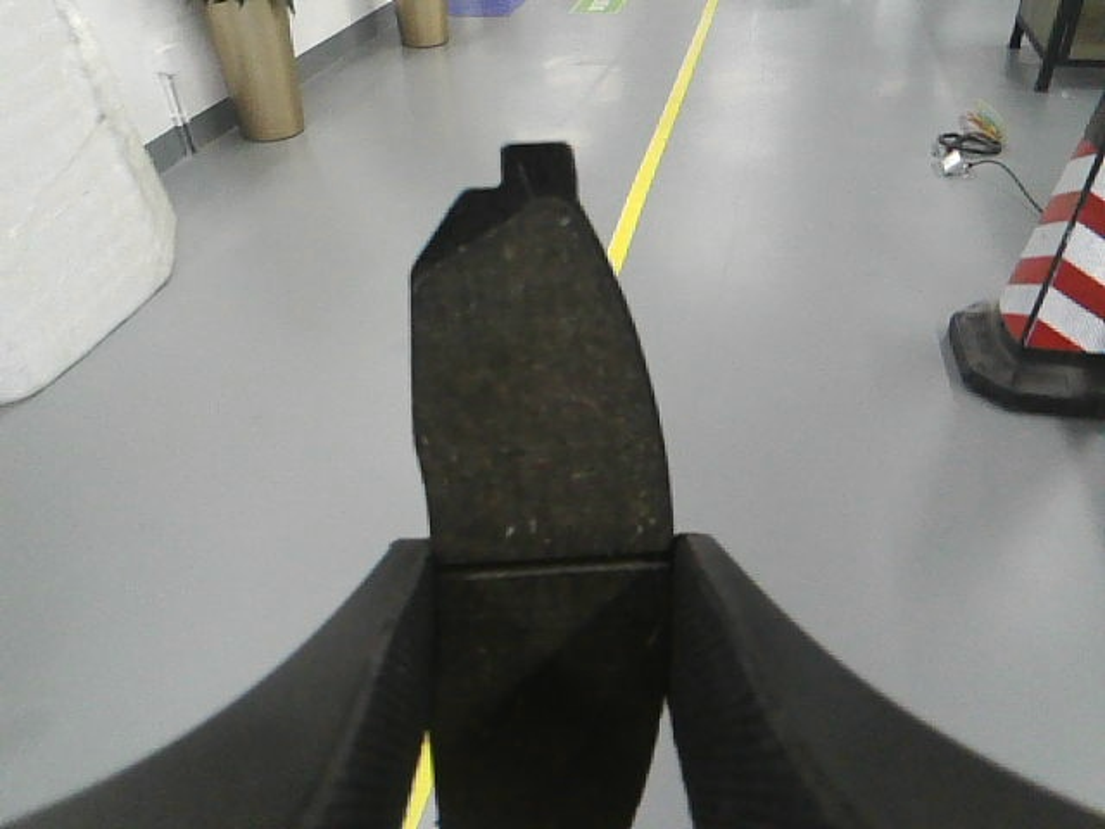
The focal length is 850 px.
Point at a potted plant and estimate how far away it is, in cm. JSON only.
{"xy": [251, 30], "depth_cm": 307.6}
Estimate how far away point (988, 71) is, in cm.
360.2
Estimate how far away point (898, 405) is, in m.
1.818
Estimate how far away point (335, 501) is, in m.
1.623
